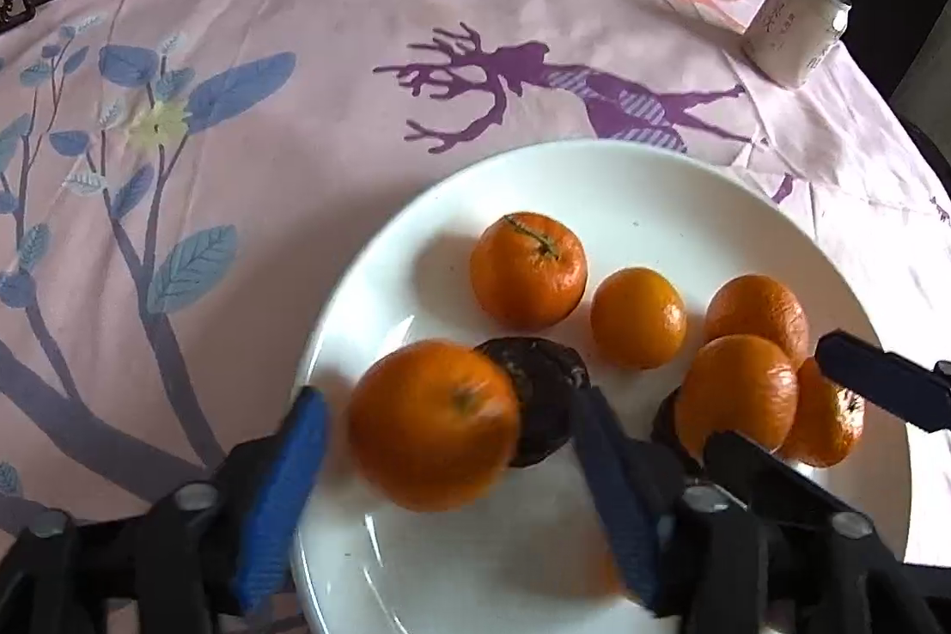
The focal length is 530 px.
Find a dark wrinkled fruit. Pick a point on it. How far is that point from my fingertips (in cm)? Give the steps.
Where the fingertips would meet: at (447, 397), depth ≈ 13.1 cm
Dark wrinkled fruit: at (545, 372), depth ≈ 15.7 cm
Forward = object depth - fingertip depth = 15.7 - 13.1 = 2.6 cm
Right of the fingertips ≈ 3.0 cm
Down from the fingertips ≈ 0.0 cm
Total distance = √(forward² + right² + down²) = √(2.6² + 3.0² + 0.0²) = 4.0 cm
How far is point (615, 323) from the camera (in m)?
0.167
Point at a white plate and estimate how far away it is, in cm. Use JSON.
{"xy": [469, 628], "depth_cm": 13.1}
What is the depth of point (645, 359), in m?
0.168
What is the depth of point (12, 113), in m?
0.207
